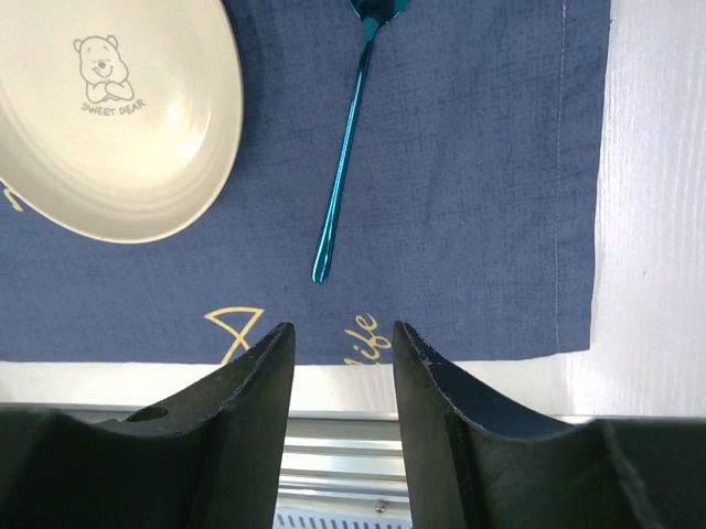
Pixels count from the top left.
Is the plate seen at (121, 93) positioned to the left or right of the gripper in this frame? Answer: Easy: left.
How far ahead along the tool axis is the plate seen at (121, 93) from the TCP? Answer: The plate seen at (121, 93): 170 millimeters.
